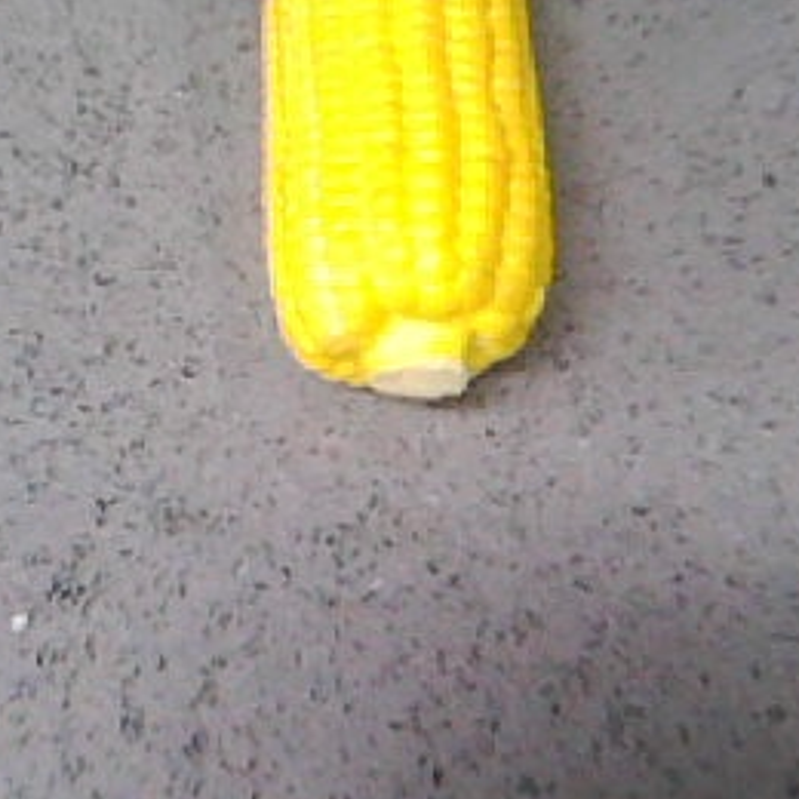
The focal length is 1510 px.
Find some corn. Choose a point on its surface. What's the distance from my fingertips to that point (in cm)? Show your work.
Where the fingertips would meet: at (382, 763), depth ≈ 11.7 cm
Corn: at (404, 130), depth ≈ 25.7 cm
Ahead = object depth - fingertip depth = 25.7 - 11.7 = 14.0 cm
Right of the fingertips ≈ 0.7 cm
Down from the fingertips ≈ -6.9 cm
Distance = √(ahead² + right² + down²) = √(14.0² + 0.7² + (-6.9)²) = 15.6 cm
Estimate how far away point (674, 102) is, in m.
0.31
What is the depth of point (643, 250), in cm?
30.0
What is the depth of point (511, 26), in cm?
27.2
